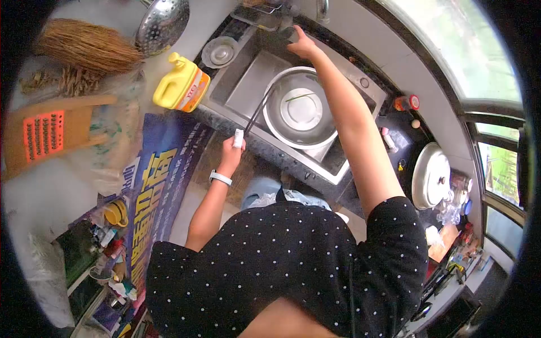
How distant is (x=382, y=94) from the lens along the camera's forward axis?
1.765 ft

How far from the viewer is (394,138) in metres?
0.58

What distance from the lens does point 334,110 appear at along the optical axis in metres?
0.31

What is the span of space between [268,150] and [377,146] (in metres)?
0.41

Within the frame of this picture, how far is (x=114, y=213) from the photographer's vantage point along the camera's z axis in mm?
451

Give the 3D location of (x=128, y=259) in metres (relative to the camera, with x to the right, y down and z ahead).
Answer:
(-0.754, 0.500, 0.614)

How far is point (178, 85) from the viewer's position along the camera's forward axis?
1.221 ft

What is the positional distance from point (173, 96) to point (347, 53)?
615mm

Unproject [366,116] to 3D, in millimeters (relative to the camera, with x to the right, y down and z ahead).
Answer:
(170, -88, 252)

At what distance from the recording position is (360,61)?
0.49 m

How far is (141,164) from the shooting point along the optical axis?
1.707 feet

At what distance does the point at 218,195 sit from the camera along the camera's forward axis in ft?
1.40

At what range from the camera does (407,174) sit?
601mm

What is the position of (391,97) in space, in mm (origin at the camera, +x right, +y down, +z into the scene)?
(516, -293, 535)
